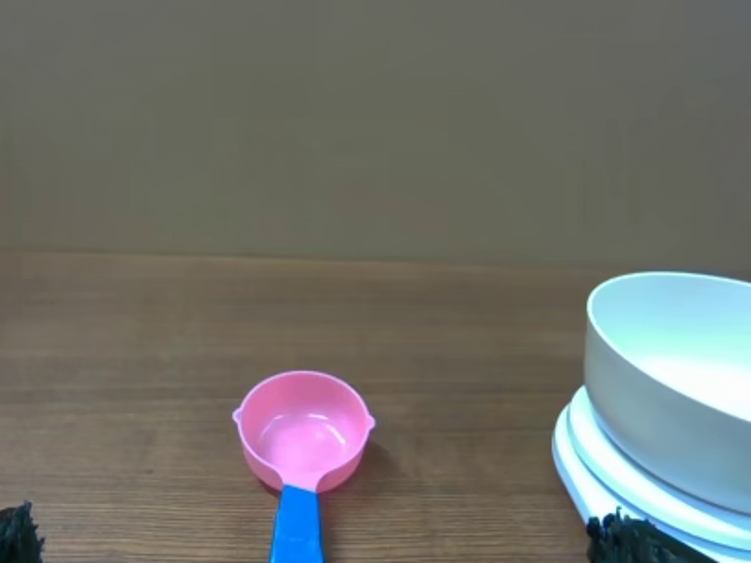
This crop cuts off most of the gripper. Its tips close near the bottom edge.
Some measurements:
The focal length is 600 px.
Q1. remaining fingertip advance to the blue handle at pixel (x=296, y=556)? Give it in cm.
A1. approximately 13.1 centimeters

Q2. Approach-axis distance from fingertips to the pink scoop at pixel (x=303, y=418), please. Give it in cm.
A2. approximately 23.8 centimeters

Q3. Estimate the vertical offset, in the gripper frame, from the end-effector axis to the blue handle at pixel (x=296, y=556). Give it in cm.
A3. 14.0 centimeters down

Q4. does the gripper need to shift right to line up with the blue handle at pixel (x=296, y=556)
A4. no

